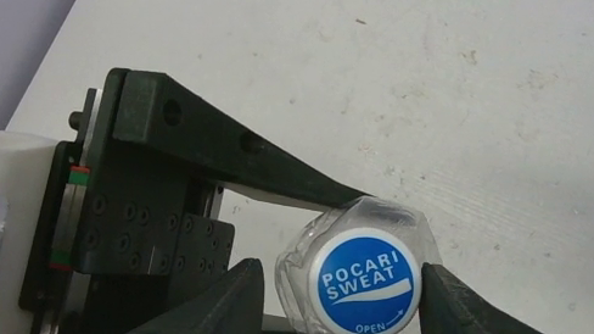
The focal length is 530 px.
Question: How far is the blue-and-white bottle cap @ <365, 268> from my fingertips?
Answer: It measures 17 millimeters.

